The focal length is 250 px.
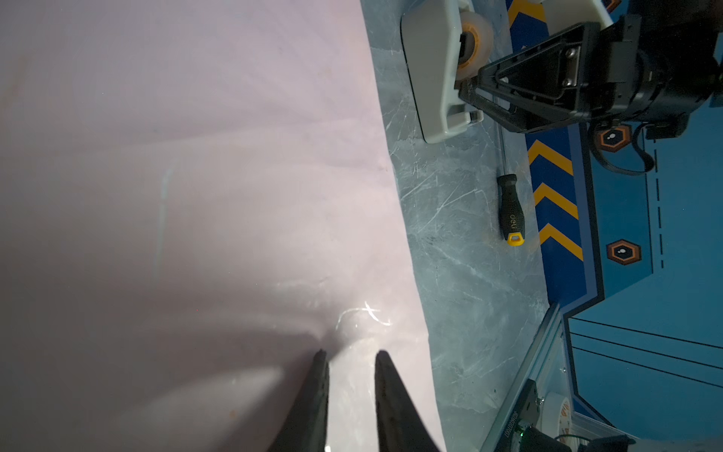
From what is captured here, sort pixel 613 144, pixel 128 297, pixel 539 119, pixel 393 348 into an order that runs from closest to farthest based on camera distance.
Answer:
pixel 128 297
pixel 393 348
pixel 539 119
pixel 613 144

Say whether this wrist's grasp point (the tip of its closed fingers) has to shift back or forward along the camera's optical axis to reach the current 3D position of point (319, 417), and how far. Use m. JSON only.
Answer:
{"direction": "back", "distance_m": 0.024}

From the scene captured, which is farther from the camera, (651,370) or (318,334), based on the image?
(651,370)

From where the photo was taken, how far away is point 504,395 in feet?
1.23

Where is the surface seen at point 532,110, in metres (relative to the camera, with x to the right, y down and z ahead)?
(0.159, -0.092, 0.223)

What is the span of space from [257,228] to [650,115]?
0.35 meters

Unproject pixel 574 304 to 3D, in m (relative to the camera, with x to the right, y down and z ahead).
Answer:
(0.481, 0.168, 0.549)

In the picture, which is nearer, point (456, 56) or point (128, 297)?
point (128, 297)

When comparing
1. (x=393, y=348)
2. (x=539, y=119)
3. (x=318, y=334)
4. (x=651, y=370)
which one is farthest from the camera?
(x=651, y=370)

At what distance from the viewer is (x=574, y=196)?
492mm

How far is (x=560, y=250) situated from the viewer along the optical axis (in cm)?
53.7

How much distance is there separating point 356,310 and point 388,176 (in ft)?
0.19

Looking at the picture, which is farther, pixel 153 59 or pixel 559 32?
pixel 559 32

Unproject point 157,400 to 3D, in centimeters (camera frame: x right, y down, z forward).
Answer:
(-4.9, 4.2, 6.4)

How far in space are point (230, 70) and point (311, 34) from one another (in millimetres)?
38

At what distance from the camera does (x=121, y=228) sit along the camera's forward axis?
0.06 metres

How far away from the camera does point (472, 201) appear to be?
1.079 feet

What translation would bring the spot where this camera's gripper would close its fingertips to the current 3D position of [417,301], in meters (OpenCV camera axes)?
(0.033, -0.013, 0.033)

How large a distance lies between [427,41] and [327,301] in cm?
24.2

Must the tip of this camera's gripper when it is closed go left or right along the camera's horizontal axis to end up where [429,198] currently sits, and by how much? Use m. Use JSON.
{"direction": "right", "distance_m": 0.083}

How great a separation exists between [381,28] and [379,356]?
0.25 m

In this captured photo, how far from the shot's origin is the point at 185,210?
0.07 metres

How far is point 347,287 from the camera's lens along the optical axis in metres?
0.10

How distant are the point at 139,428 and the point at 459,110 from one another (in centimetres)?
29.5

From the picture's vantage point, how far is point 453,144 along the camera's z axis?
0.30m

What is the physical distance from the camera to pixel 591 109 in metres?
0.21

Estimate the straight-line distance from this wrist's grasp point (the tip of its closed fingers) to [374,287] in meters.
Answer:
0.03
